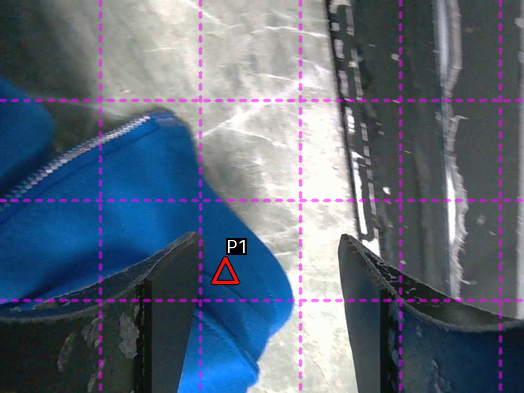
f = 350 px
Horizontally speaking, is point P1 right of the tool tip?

no

